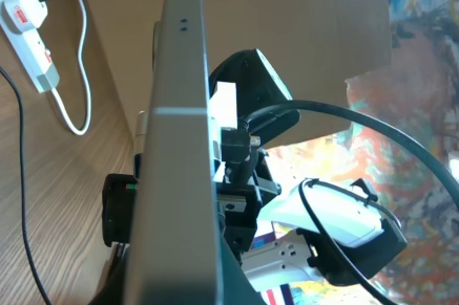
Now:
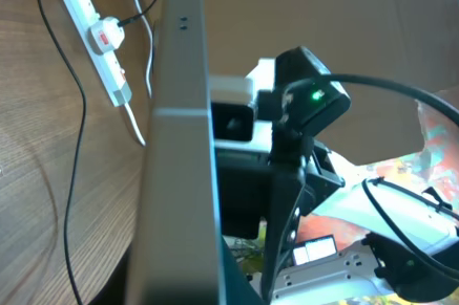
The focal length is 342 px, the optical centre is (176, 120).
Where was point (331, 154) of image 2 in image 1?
[268, 157]
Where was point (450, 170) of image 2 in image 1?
[367, 140]
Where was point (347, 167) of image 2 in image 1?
[286, 166]
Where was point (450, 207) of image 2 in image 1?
[376, 199]
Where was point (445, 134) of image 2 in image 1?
[366, 107]
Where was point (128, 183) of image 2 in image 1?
[57, 179]
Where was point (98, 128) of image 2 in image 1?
[17, 120]
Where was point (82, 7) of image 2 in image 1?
out of view
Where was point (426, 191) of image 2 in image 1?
[356, 183]
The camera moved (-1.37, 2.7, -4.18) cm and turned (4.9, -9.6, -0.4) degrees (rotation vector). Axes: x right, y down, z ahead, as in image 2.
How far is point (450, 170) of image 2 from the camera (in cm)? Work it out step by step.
Same point in image 1: (367, 140)
Lens distortion: small
Without the rotation = (367, 140) rotated by (-4.9, 9.6, 0.4) degrees = (453, 176)
Parallax in y = 176 - 170 = 6 px, too small to triangulate
Estimated depth ≈ 241.5 cm
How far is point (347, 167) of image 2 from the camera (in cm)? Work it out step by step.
Same point in image 1: (286, 166)
Lens distortion: small
Without the rotation = (286, 166) rotated by (-4.9, 9.6, 0.4) degrees = (356, 202)
Parallax in y = 202 - 167 = 35 px
Pixels from centre = 202 - 120 = 82 px
Depth = (focal length × move down - pixels from centre × move ahead) / parallax = (342 × 2.7 - 82 × (-4.18)) / 35 = (923.4 - (-342.76)) / 35 = 1266.16 / 35 = 36.2 cm
